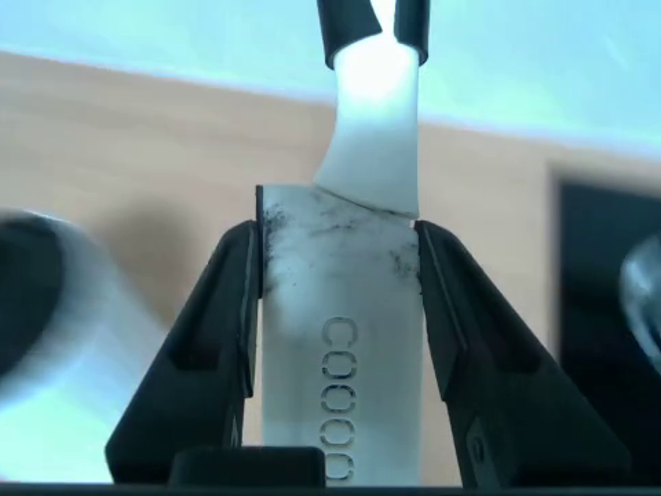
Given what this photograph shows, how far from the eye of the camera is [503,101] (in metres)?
0.54

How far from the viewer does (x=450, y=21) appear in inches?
19.03

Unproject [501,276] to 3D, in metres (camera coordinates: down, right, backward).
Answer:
(0.030, 0.180, -0.486)

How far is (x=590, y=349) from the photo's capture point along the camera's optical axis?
44.0cm

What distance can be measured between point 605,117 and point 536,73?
95 millimetres

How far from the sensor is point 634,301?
0.46 meters

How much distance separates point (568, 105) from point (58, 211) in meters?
0.61

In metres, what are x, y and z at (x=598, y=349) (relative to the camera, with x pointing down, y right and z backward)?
(0.096, 0.253, -0.439)

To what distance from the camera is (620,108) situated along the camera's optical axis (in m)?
0.51

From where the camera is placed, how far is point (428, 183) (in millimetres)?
545

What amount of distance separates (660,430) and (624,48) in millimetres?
360

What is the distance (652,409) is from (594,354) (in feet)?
0.20

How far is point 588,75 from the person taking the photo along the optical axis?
1.601 feet

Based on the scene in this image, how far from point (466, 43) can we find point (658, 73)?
0.19 meters

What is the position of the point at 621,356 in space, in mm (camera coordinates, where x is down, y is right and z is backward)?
(101, 271, -434)

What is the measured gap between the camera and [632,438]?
397 millimetres

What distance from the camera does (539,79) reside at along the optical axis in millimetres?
506
